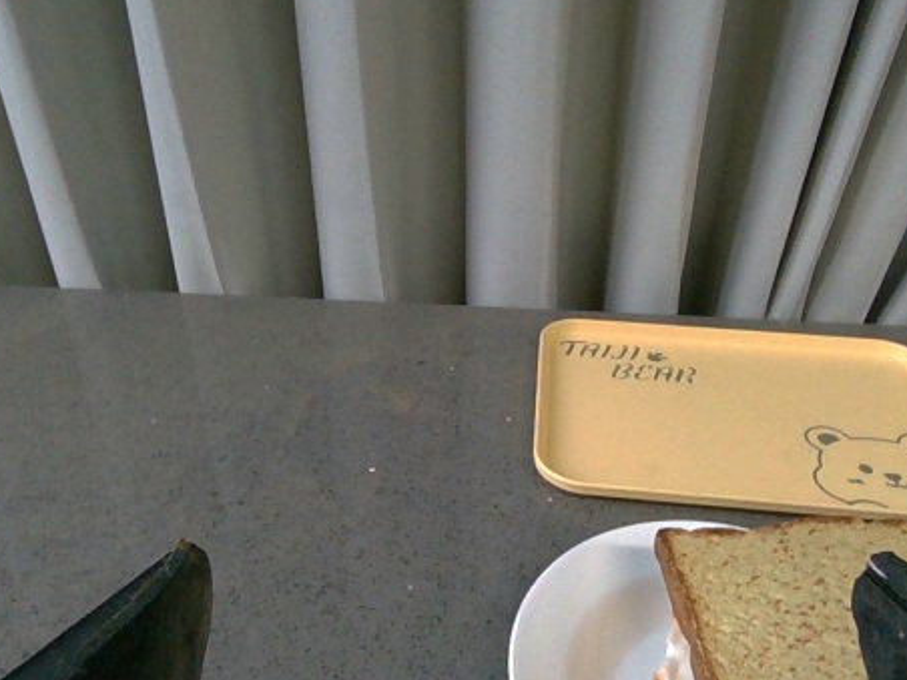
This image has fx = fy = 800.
Input: Would you agree or disagree that, from the camera's view, the dome-edged brown bread slice near (761, 598) is not on the gripper's right?
Output: disagree
Input: Which sideways error, right or left from the camera's view, does the gripper have when the dome-edged brown bread slice near (761, 598) is the reference?
Output: left
